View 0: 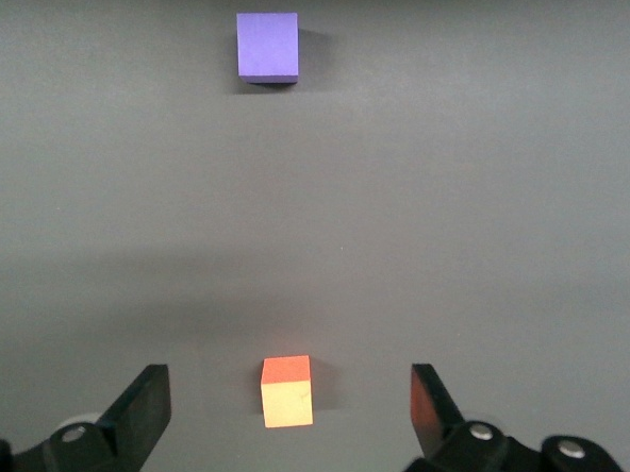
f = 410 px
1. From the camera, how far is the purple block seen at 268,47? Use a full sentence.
Along the camera's viewing axis, the purple block seen at 268,47 is 16.5 inches out.
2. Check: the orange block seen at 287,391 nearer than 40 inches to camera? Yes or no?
Yes
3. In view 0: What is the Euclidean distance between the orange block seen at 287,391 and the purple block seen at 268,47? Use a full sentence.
The Euclidean distance from the orange block seen at 287,391 to the purple block seen at 268,47 measures 15.7 inches.
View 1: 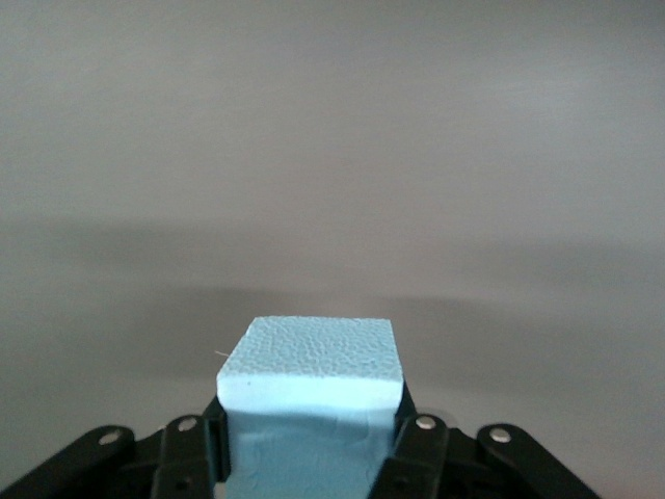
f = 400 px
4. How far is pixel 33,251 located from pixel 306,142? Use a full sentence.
Taking depth into account, pixel 33,251 and pixel 306,142 are 8.5 inches apart.
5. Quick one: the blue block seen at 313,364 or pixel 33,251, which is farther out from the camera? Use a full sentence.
Of the pair pixel 33,251 and the blue block seen at 313,364, the one farther out is pixel 33,251.
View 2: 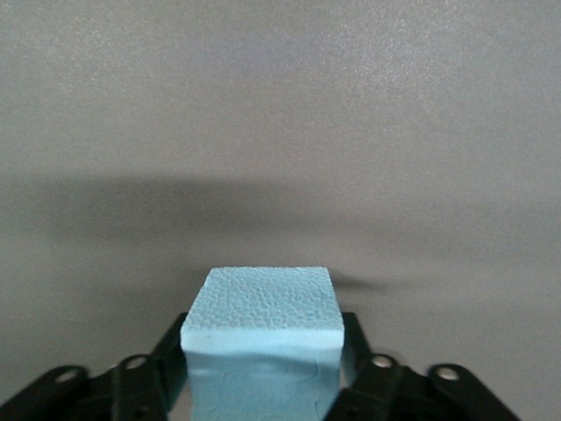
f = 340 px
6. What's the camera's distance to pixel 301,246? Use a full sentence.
In camera coordinates, pixel 301,246 has a depth of 6.8 inches.
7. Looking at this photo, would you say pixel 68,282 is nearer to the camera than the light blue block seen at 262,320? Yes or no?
No
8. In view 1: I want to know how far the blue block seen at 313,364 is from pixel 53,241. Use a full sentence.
The actual distance between the blue block seen at 313,364 and pixel 53,241 is close to 10.3 inches.
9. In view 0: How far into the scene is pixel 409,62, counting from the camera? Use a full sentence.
The range from the camera to pixel 409,62 is 18.9 inches.
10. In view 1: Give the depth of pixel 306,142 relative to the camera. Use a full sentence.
The estimated depth of pixel 306,142 from the camera is 10.8 inches.
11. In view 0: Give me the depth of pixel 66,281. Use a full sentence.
In camera coordinates, pixel 66,281 has a depth of 20.6 inches.
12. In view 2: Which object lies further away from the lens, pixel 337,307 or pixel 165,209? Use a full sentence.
When pixel 337,307 and pixel 165,209 are compared by camera distance, the farther is pixel 165,209.
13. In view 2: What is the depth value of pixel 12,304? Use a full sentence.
The camera is separated from pixel 12,304 by 7.1 inches.
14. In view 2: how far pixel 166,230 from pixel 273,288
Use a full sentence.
The segment joining pixel 166,230 and pixel 273,288 has a length of 2.5 inches.
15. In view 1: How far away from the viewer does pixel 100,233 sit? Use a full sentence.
The range from the camera to pixel 100,233 is 11.4 inches.
